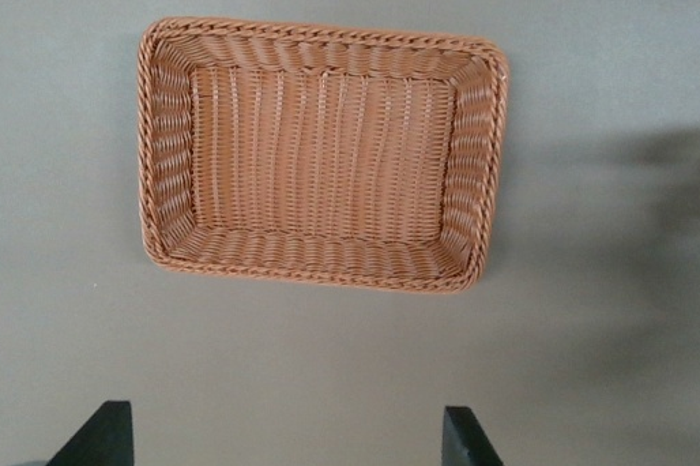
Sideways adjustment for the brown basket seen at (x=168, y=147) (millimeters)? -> left 147 millimeters
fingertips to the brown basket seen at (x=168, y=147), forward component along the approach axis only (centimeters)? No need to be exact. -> ~38 centimeters
